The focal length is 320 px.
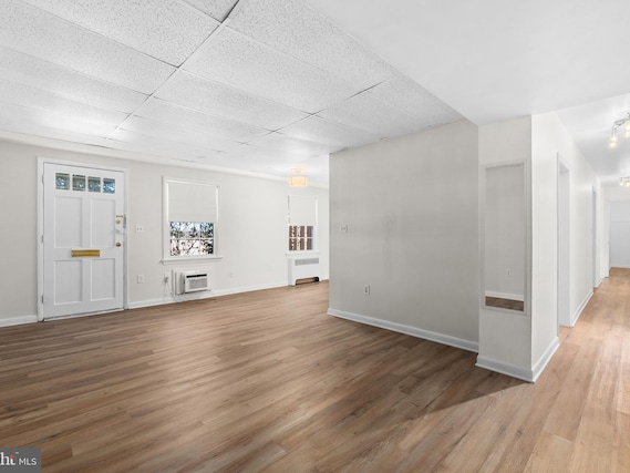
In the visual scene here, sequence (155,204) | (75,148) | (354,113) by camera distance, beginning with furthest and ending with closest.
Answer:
(155,204) → (75,148) → (354,113)

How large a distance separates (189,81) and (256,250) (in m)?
4.85

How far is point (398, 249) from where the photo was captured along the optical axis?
420cm

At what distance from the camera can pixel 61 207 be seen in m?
4.86

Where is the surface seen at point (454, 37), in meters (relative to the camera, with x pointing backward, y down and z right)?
(-1.69, -1.06, 0.75)

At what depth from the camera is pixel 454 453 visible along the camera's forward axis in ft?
6.13

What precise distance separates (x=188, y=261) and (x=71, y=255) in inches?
71.6

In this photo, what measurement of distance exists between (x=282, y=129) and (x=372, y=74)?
1.64 meters

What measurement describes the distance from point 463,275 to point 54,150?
235 inches

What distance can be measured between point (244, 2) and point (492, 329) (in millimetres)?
3239

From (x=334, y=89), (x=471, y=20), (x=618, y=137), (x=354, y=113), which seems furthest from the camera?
(x=618, y=137)

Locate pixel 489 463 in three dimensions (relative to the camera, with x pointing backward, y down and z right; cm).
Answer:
(-178, 128, 99)

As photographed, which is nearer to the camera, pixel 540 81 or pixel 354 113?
pixel 540 81

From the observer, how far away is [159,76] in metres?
2.63

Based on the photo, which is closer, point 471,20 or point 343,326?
point 471,20

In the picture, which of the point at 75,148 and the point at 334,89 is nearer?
the point at 334,89

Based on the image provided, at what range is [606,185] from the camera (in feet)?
27.9

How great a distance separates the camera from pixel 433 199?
383 centimetres

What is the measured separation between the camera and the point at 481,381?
2.75 metres

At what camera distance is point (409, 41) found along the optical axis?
1.74 m

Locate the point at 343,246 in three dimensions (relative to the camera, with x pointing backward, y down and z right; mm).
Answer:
(-4913, 155, 448)

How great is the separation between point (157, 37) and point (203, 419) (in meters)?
2.60

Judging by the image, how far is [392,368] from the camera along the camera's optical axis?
120 inches
